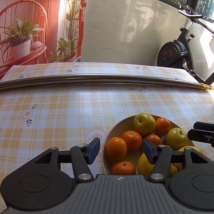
- Which is at a greater distance from the camera, the orange @ <116, 149> or the bowl @ <113, 130>?
- The bowl lies farther out.
- To pick up the orange @ <116, 149>, how wide is it across?
- 1.3 inches wide.
